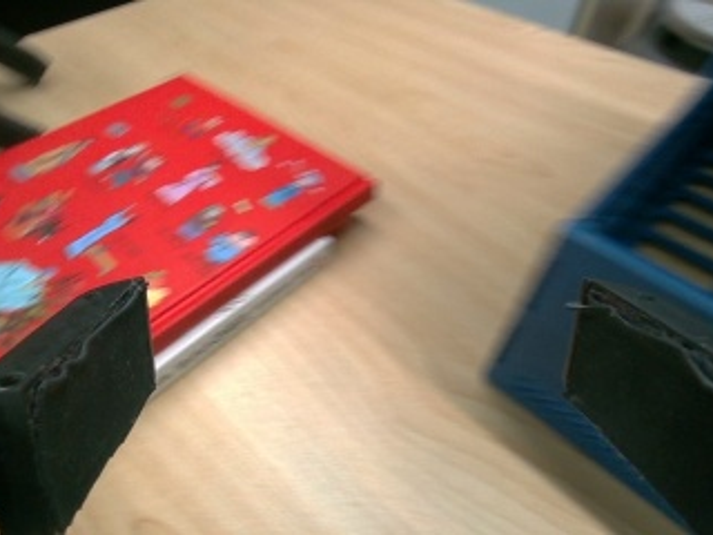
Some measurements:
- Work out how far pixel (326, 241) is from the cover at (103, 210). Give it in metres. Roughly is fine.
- About 0.11 m.
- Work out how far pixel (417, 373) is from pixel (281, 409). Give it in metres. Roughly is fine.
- About 0.06 m.
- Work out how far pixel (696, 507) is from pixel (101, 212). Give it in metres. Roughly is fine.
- About 0.24 m.
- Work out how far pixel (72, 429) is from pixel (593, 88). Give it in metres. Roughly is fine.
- About 0.41 m.
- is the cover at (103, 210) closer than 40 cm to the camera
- Yep.
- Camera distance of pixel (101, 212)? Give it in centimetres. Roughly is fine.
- About 22 cm.
